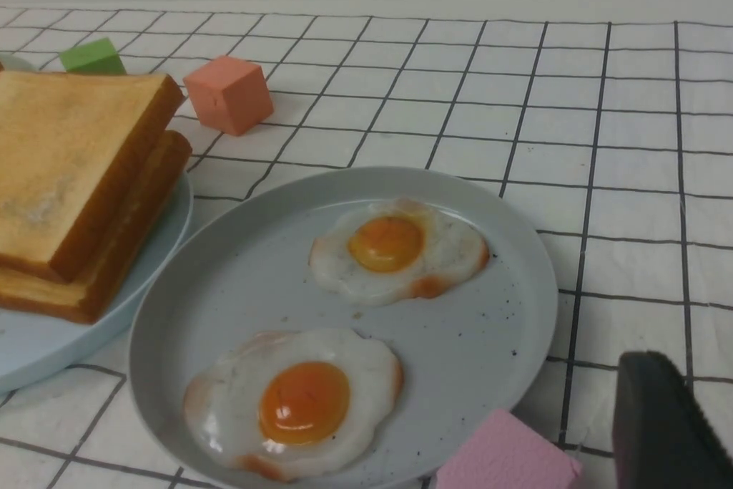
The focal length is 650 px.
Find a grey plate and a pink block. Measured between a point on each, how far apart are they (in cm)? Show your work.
Grey plate: pixel (483, 317), depth ~ 29.3 cm
Pink block: pixel (504, 456), depth ~ 21.0 cm
Offset in the image plane ~ 3.5 cm
Depth offset = 29.3 - 21.0 = 8.3 cm
Straight-line distance = sqrt(offset in the image plane**2 + depth offset**2) = sqrt(3.5**2 + 8.3**2) = 9.0 cm
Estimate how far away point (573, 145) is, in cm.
38.7
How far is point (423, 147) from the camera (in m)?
0.399
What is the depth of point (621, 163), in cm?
37.1
